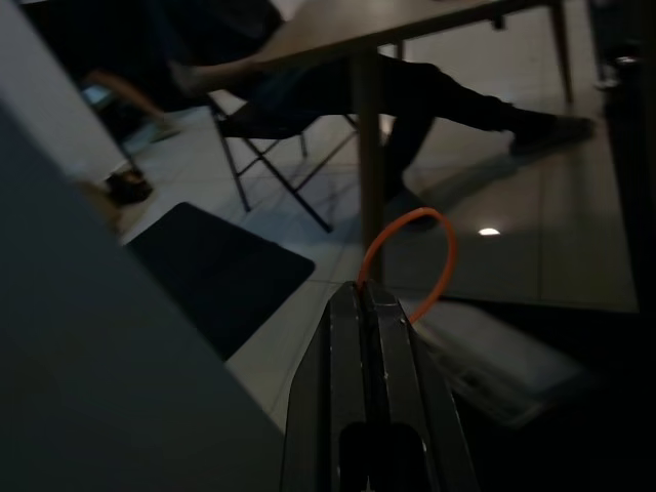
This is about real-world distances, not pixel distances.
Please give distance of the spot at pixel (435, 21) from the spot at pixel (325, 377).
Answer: roughly 49.1 cm
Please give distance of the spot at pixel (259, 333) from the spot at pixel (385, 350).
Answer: roughly 101.5 cm
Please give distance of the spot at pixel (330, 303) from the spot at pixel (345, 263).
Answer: roughly 105.3 cm
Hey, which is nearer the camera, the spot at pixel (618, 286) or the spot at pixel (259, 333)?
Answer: the spot at pixel (618, 286)
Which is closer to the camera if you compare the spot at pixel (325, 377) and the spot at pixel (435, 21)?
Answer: the spot at pixel (325, 377)
